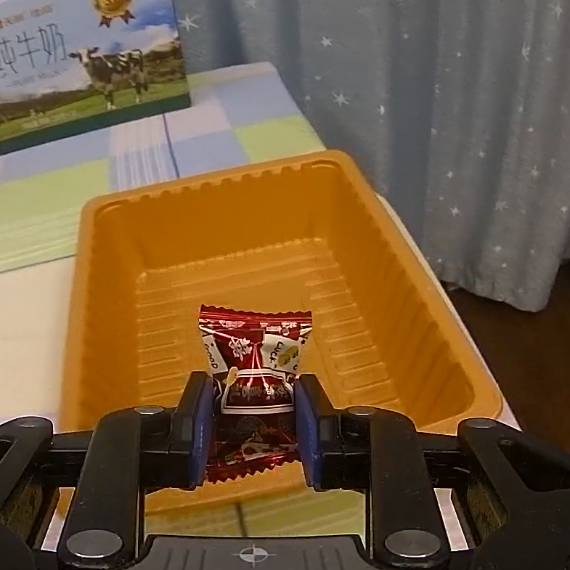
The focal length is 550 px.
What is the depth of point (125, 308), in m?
0.396
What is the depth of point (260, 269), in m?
0.436
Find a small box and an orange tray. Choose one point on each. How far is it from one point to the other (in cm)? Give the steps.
Small box: pixel (78, 51), depth ≈ 62.4 cm
Orange tray: pixel (288, 234), depth ≈ 45.3 cm
Offset in the image plane ≈ 34.4 cm
Depth offset = 62.4 − 45.3 = 17.1 cm
Straight-line distance = √(offset in the image plane² + depth offset²) = √(34.4² + 17.1²) = 38.4 cm
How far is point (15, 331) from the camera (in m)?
0.413
